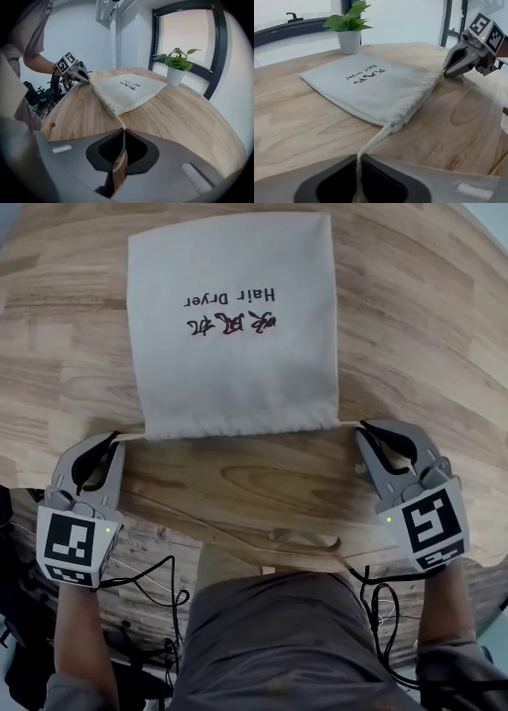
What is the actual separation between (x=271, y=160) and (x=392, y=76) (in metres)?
0.261

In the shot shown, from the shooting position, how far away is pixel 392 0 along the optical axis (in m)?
0.893

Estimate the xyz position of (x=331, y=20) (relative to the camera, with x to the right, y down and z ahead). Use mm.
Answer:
(-162, -297, 319)

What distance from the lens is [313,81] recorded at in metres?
0.216

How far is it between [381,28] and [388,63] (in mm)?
897

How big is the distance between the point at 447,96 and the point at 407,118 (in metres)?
0.121

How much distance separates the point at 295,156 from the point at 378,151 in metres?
0.094

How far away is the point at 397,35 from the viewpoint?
1.149 metres

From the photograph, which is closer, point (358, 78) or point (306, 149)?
point (306, 149)

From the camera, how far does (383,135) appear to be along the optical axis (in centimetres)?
13.9

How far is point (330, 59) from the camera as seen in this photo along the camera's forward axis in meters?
0.375

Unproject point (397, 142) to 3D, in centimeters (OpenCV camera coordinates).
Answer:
(2.1, 5.1, 13.8)

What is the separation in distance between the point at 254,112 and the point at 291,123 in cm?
10.3

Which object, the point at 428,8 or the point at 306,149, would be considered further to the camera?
the point at 428,8

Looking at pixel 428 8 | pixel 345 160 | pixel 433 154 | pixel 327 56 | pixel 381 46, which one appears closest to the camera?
pixel 345 160

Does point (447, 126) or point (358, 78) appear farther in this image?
point (358, 78)

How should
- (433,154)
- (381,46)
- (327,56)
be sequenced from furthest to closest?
(381,46)
(327,56)
(433,154)

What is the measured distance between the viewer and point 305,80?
22.2 cm

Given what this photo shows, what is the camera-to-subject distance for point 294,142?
103 mm

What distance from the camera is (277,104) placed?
14.9cm

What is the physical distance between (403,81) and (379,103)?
3.80 inches

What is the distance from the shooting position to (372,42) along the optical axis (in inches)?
39.43

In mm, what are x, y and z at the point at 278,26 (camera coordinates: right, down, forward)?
(-658, -531, 462)
